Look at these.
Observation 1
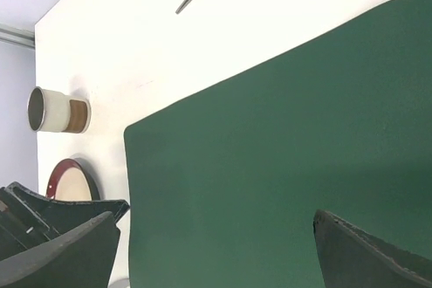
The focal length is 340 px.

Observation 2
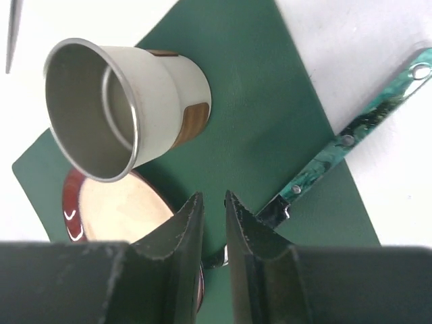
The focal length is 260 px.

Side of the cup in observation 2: left.
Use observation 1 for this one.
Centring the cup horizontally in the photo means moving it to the right.
